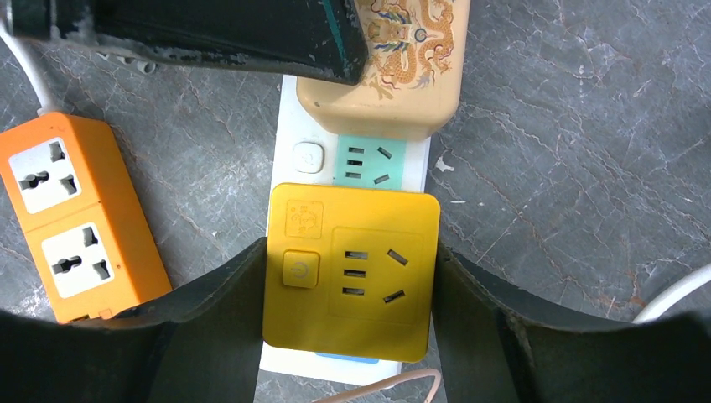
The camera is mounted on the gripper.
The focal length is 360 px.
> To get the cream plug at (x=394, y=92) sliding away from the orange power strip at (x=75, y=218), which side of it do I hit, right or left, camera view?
left
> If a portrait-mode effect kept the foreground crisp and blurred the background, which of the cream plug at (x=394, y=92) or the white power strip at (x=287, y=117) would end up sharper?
the cream plug
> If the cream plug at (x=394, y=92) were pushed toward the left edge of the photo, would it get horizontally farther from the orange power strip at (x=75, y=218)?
no
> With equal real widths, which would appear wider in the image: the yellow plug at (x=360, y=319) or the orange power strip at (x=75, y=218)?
the yellow plug
